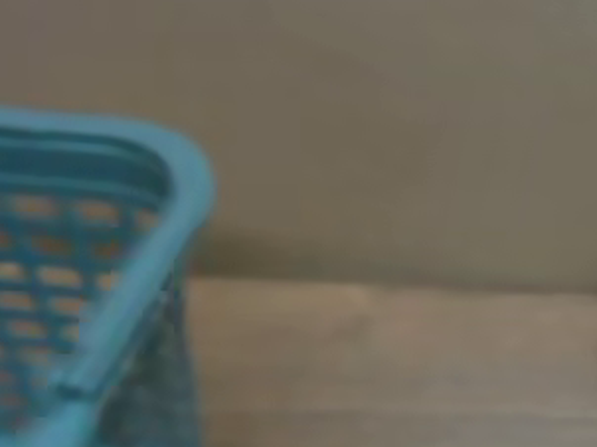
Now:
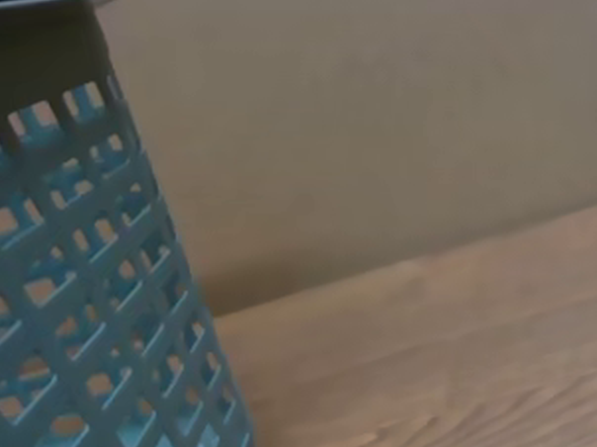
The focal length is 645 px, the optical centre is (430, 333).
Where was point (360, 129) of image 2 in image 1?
[356, 166]
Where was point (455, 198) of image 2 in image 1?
[421, 248]
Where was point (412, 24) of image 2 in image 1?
[439, 101]
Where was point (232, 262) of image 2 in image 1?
hidden
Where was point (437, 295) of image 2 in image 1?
[381, 348]
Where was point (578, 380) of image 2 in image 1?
out of view
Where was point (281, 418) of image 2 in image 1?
out of view
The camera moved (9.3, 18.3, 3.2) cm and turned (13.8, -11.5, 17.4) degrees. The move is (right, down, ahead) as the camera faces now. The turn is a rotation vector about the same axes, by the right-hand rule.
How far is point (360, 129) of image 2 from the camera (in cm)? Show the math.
In image 1: (356, 166)
Lens distortion: small
Corrected for the turn = (356, 166) rotated by (-13.8, 11.5, -17.4) degrees = (463, 333)
Disparity in y = 333 − 129 = 204 px
Pixels from centre = 333 − 333 = 0 px
Depth = (focal length × move down − pixels from centre × move ahead) / disparity = (645 × 18.3 − 0 × 3.2) / 204 = (11803.5 − 0) / 204 = 11803.5 / 204 = 57.9 cm
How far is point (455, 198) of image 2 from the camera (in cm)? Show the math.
In image 1: (421, 248)
Lens distortion: small
Corrected for the turn = (421, 248) rotated by (-13.8, 11.5, -17.4) degrees = (549, 389)
Disparity in y = 389 − 198 = 191 px
Pixels from centre = 389 − 333 = 56 px
Depth = (focal length × move down − pixels from centre × move ahead) / disparity = (645 × 18.3 − 56 × 3.2) / 191 = (11803.5 − 179.2) / 191 = 11624.3 / 191 = 60.9 cm
